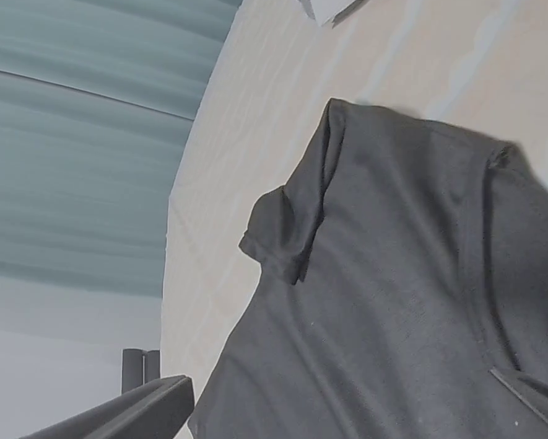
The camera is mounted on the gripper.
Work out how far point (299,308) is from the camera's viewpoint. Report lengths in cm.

26.1

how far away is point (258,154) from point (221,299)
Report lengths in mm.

217

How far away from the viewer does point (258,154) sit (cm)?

43.6

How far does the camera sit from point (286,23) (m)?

0.459

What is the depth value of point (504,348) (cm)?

10.4

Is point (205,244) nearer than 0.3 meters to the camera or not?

No.

